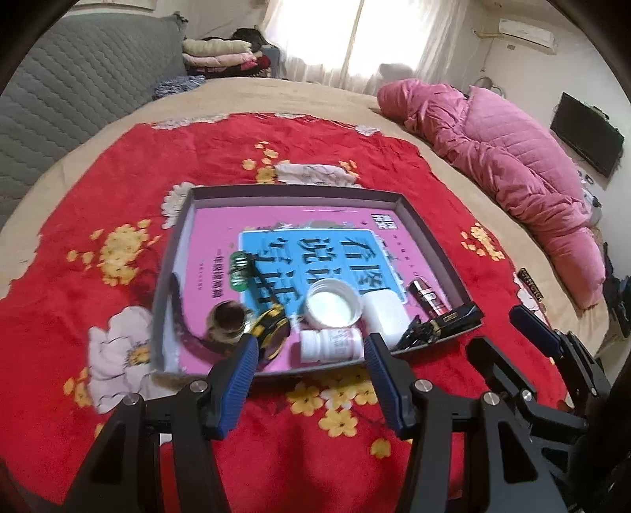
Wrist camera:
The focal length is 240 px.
Input: distance from camera to the spot at <285, 352> (mm)?
Output: Roughly 191mm from the viewpoint.
Input: What distance is the spot at <261, 480> from the camera at (mm)?
Output: Close to 123mm.
Input: Depth-wise, which is further back, the spot at <192, 309> or the spot at <292, 214>?
Output: I think the spot at <292, 214>.
